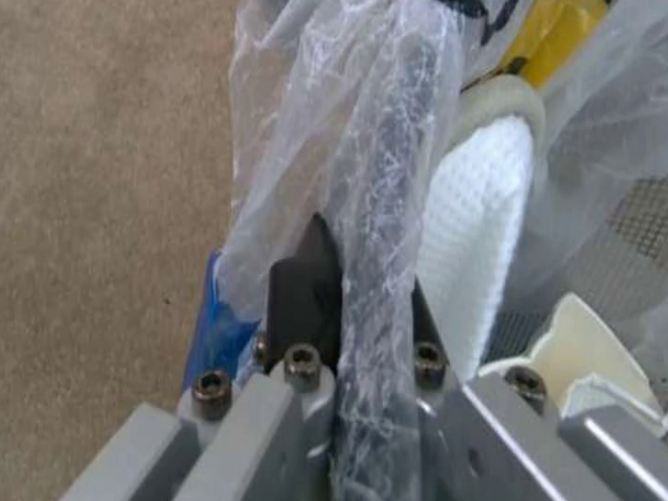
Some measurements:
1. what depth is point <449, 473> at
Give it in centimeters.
Roughly 9.1 cm from the viewpoint.
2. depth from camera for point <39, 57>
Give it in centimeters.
Roughly 47.7 cm.
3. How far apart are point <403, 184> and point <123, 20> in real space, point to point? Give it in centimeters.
My estimate is 54.5 cm.
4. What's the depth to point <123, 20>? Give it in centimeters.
52.4 cm from the camera.
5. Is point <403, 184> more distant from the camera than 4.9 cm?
yes
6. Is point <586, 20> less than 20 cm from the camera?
yes
